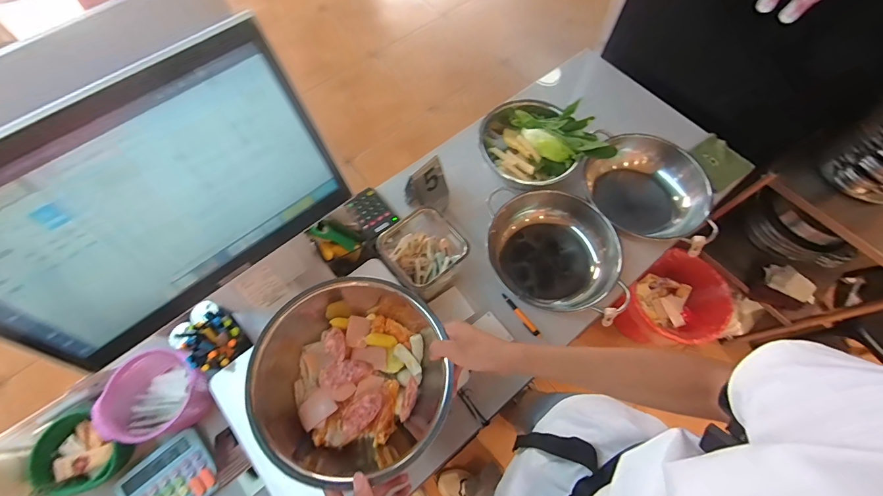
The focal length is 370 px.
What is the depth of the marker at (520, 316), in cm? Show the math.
Edge pixels: (501, 293), (540, 336)
Real span parallel to the image plane ≈ 13.4 cm
Span in pixels = √((540 - 501)² + (336 - 293)²) = 58 px
Distance = focal length × real span / span in pixels = 370 × 13.4 / 58 = 85.5 cm
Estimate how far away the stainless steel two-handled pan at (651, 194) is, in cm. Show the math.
Edge pixels: (588, 192), (713, 192)
Real span parallel to the image plane ≈ 31.7 cm
Span in pixels = 713 - 588 = 125 px
Distance = focal length × real span / span in pixels = 370 × 31.7 / 125 = 93.8 cm
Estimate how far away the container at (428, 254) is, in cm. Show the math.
Edge pixels: (395, 223), (449, 285)
Real span parallel to the image plane ≈ 18.5 cm
Span in pixels = √((449 - 395)² + (285 - 223)²) = 82 px
Distance = focal length × real span / span in pixels = 370 × 18.5 / 82 = 83.5 cm
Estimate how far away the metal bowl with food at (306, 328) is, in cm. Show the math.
Edge pixels: (346, 277), (346, 490)
Real span parallel to the image plane ≈ 31.7 cm
Span in pixels = 490 - 277 = 213 px
Distance = focal length × real span / span in pixels = 370 × 31.7 / 213 = 55.1 cm
